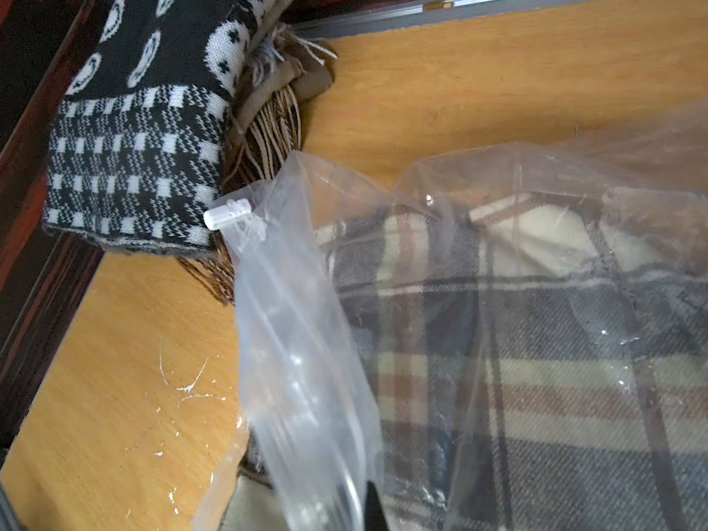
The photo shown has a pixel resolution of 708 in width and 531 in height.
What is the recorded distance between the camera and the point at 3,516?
0.486 m

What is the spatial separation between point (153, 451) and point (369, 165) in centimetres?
37.3

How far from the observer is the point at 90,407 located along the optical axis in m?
0.486

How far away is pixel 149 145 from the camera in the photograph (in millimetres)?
366

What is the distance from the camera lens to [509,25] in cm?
38.8

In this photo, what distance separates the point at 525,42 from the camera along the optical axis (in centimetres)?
37.1

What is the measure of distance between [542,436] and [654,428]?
0.143 ft

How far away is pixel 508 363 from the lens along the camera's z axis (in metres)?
0.204

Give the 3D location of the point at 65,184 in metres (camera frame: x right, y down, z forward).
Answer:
(-0.339, -0.088, 0.443)

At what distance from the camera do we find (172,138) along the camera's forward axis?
35.7cm

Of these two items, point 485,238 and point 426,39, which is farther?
point 426,39

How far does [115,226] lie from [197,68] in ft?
0.541

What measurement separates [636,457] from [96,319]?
0.630 meters

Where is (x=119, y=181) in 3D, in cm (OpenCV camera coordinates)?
(-23.7, -7.8, 38.3)

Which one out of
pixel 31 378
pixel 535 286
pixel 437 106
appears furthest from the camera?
pixel 31 378

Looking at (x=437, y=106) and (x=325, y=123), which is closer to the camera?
(x=437, y=106)

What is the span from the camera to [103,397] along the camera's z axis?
48.1 cm

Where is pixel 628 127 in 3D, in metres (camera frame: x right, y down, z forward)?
(0.202, -0.094, 0.300)

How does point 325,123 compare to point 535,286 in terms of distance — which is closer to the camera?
point 535,286

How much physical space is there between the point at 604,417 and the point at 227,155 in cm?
36.5

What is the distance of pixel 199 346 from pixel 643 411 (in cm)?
40.1

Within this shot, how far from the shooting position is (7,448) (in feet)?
1.930

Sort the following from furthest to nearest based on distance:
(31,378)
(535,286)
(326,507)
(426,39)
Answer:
1. (31,378)
2. (426,39)
3. (535,286)
4. (326,507)
